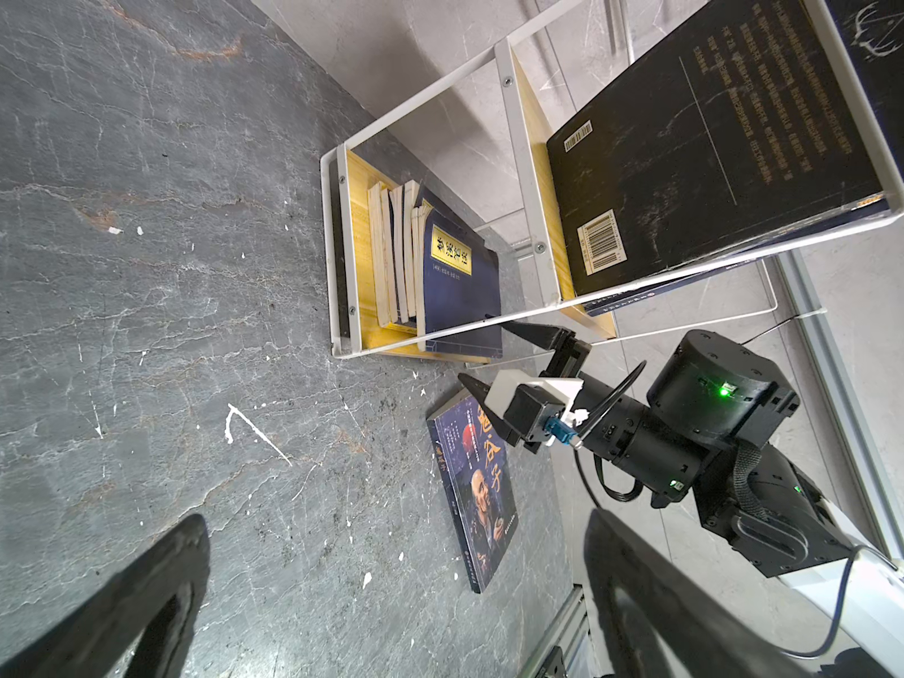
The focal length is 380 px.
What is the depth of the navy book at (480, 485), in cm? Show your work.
Actual span: about 22.0 cm
Edges: (456, 395), (501, 560)
Span in the image = sqrt((501 - 456)^2 + (560 - 395)^2) = 171 px
Distance = focal length * actual span / span in the image = 380 * 22.0 / 171 = 48.9 cm
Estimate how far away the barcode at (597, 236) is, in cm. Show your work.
Actual span: about 3.7 cm
Edges: (593, 219), (606, 267)
Span in the image = sqrt((606 - 593)^2 + (267 - 219)^2) = 50 px
Distance = focal length * actual span / span in the image = 380 * 3.7 / 50 = 28.1 cm
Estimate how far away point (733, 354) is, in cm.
29.6
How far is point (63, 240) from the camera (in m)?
0.212
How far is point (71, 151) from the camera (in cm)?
22.4
